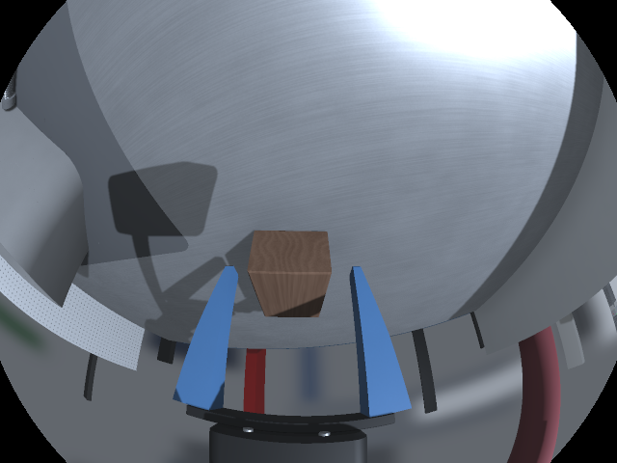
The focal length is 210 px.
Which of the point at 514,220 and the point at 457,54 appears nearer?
the point at 457,54

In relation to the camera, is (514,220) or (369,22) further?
(514,220)

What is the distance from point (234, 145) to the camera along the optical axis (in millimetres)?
89

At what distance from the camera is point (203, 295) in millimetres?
214

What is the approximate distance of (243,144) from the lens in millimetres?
89

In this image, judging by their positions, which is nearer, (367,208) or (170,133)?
(170,133)

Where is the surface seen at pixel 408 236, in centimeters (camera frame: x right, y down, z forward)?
(7.5, 0.4, 14.3)

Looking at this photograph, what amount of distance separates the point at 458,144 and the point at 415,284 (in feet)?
0.54

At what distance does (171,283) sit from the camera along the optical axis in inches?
7.64

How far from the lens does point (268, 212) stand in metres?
0.12

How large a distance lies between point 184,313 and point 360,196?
0.32 m

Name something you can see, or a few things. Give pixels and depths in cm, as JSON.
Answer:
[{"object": "block", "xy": [290, 272], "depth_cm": 11.3}]

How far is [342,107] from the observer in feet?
0.26

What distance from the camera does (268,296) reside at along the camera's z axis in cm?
13.6

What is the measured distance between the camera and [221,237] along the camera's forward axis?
13.9cm

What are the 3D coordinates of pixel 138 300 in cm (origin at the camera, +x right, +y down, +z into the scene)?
(-28.3, 11.5, 25.2)

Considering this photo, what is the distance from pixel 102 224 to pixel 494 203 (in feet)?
1.09

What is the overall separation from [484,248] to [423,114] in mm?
171
